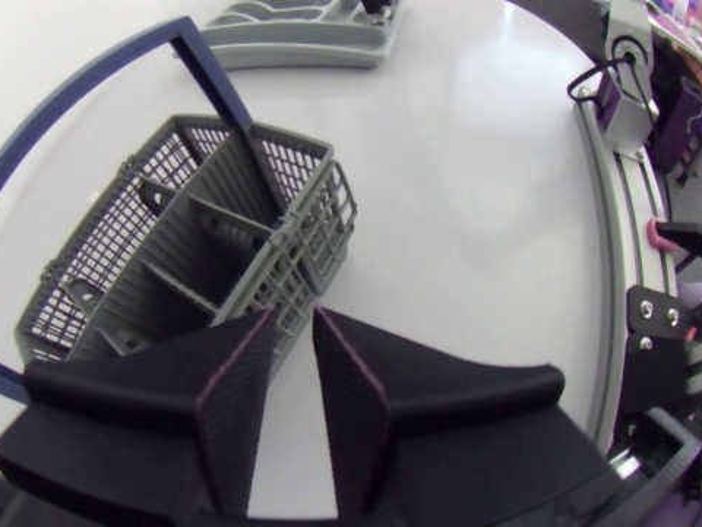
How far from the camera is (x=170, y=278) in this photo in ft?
0.534

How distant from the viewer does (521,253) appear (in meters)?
0.267

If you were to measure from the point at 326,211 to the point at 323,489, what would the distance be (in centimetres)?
19.6

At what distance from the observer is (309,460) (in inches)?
8.29

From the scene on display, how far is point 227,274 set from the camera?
0.237 metres

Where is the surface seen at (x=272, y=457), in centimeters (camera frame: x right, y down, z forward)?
(-5.2, 14.6, 21.2)

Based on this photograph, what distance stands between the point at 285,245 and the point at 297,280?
40 mm

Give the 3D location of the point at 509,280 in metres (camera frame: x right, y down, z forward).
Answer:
(0.135, 0.016, 0.258)

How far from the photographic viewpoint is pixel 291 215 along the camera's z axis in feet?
0.567

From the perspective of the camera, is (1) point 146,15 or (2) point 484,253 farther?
(1) point 146,15

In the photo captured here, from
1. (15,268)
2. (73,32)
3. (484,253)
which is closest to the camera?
(484,253)

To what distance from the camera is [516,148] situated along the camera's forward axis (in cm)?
31.8

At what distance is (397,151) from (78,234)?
304 mm

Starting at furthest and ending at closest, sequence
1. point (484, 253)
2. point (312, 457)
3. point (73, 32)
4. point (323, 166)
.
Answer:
point (73, 32) → point (484, 253) → point (312, 457) → point (323, 166)

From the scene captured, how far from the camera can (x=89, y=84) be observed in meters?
0.100

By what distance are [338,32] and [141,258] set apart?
440mm

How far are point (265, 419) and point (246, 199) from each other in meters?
0.166

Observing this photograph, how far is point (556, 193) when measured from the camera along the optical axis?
0.289 m

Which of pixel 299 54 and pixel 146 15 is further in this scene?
pixel 146 15

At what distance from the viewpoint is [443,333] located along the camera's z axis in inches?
9.67

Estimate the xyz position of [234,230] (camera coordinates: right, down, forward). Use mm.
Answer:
(-71, -20, 195)

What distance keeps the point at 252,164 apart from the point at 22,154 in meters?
0.153
